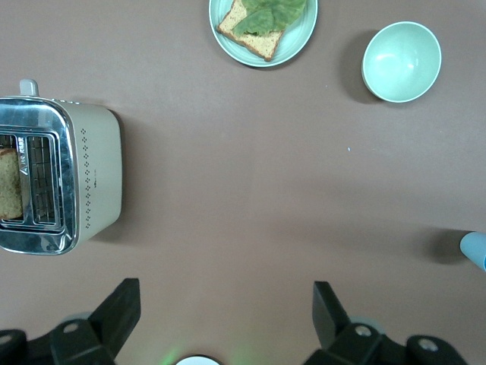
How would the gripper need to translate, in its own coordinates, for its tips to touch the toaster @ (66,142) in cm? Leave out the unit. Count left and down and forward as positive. +25.9, -10.3, +28.3
